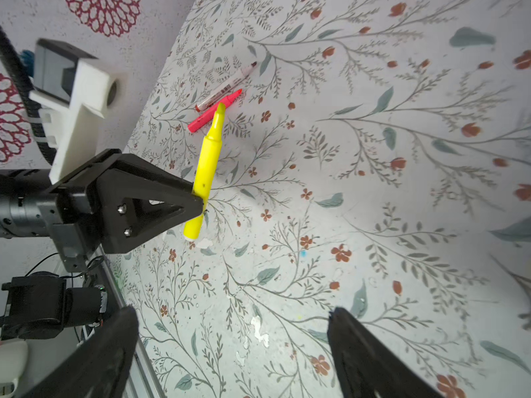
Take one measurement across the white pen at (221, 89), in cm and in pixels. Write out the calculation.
True size ≈ 12.8 cm
Endpoints: (196, 110), (256, 62)
Apparent size = √((256 − 196)² + (110 − 62)²) = 77 px
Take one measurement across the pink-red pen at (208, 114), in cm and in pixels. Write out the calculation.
True size ≈ 11.6 cm
Endpoints: (189, 130), (241, 90)
Apparent size = √((241 − 189)² + (130 − 90)²) = 66 px
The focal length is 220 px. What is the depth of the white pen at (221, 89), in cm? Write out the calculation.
Depth = focal length × true size / apparent size = 220 × 12.8 / 77 = 36.6 cm
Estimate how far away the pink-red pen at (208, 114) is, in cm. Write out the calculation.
Depth = focal length × true size / apparent size = 220 × 11.6 / 66 = 38.7 cm
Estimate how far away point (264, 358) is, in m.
0.235
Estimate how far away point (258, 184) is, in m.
0.296
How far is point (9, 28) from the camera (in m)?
0.437
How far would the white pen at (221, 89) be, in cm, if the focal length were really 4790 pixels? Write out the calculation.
Depth = focal length × true size / apparent size = 4790 × 12.8 / 77 = 796.3 cm
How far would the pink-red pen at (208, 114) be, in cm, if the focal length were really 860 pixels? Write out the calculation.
Depth = focal length × true size / apparent size = 860 × 11.6 / 66 = 151.2 cm
